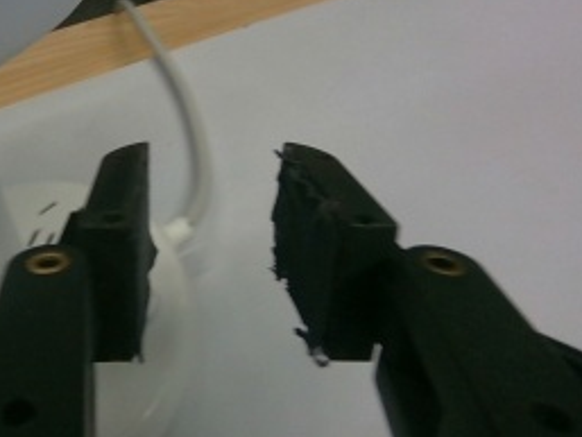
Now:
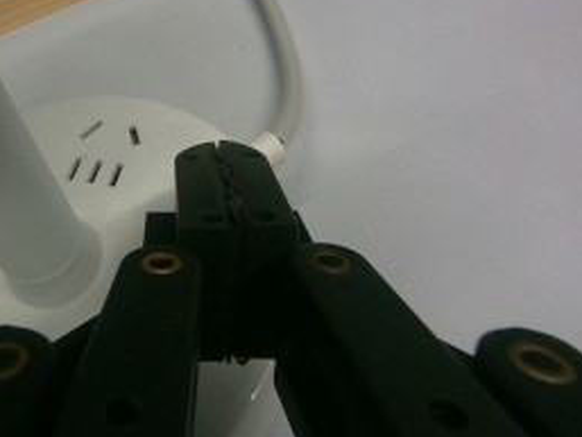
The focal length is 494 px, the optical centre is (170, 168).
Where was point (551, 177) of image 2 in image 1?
hidden
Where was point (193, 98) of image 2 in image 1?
hidden
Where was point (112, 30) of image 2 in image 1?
[66, 121]
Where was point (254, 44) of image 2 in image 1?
[178, 142]
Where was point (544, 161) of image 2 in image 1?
hidden
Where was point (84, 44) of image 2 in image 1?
[42, 131]
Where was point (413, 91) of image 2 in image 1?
hidden
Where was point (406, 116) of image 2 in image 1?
hidden
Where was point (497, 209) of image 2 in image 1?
hidden
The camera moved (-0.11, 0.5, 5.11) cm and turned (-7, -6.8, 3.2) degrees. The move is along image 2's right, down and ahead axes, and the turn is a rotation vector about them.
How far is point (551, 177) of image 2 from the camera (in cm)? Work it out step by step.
Match in image 1: hidden, so can't triangulate
Estimated depth: about 14.7 cm
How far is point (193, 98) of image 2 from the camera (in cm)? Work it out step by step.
Match in image 1: hidden, so can't triangulate
Estimated depth: about 18.8 cm
